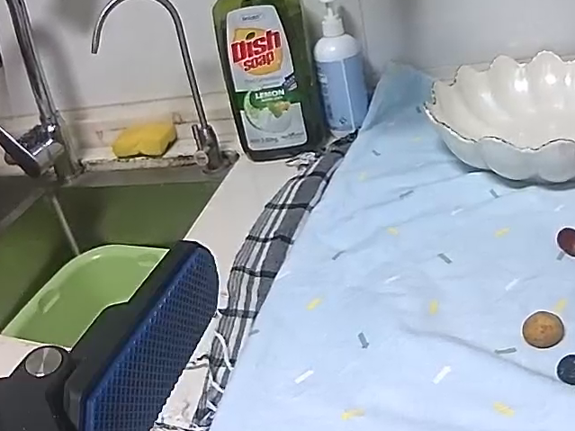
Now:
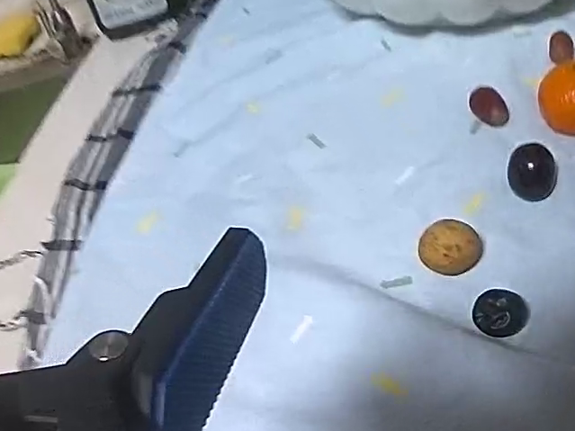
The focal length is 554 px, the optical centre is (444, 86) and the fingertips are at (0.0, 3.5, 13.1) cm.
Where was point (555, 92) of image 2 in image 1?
out of view
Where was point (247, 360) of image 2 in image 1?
[402, 389]
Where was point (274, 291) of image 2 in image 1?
[419, 349]
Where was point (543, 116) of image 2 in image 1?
out of view
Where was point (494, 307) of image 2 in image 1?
[572, 364]
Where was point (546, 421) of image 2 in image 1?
out of view
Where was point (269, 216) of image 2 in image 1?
[413, 304]
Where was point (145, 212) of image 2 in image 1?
[311, 296]
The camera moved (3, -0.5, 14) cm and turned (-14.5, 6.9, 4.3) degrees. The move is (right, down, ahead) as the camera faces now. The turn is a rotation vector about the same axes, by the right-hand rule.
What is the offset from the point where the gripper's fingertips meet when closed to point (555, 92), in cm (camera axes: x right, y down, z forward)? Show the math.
Same point in image 1: out of view, so can't triangulate
Estimated depth ≈ 30.8 cm
Right of the camera = (x - centre x) × depth / focal length = (555 - 444) × 30.8 / 554 = 6.2 cm
Down from the camera = (y - centre y) × depth / focal length = (92 - 86) × 30.8 / 554 = 0.3 cm
From the fingertips = (right, down, depth) - fingertips = (6.2, 0.3, 30.8) - (0.0, 3.5, 13.1) = (6.2, -3.2, 17.7) cm
Is that point where the fingertips would close? no
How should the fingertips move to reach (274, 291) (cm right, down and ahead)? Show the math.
Same point in image 1: (419, 349)
Lens distortion: too large to triangulate
Estimated depth ≈ 23.7 cm
Right of the camera ≈ -8.0 cm
Down from the camera ≈ 9.6 cm
From the fingertips = (right, down, depth) - fingertips = (-8.0, 9.6, 23.7) - (0.0, 3.5, 13.1) = (-8.0, 6.1, 10.6) cm
Is that point where the fingertips would close? no
